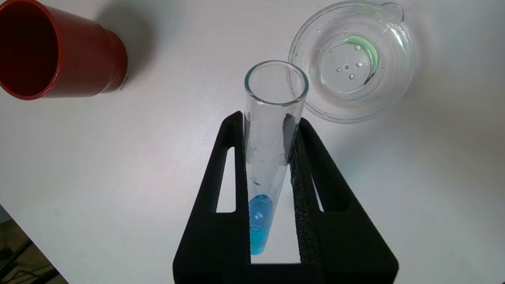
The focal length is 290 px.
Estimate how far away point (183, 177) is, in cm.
31.4
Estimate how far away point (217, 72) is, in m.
0.289
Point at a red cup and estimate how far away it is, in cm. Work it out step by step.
Position in the image: (76, 61)
Opposite edges: (39, 97), (70, 13)
Size in the image = sqrt((70 - 39)^2 + (97 - 13)^2) = 90 px
Physical size: about 7.7 cm
Depth = focal length * physical size / size in the image = 290 * 7.7 / 90 = 24.8 cm
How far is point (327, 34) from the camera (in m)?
0.242
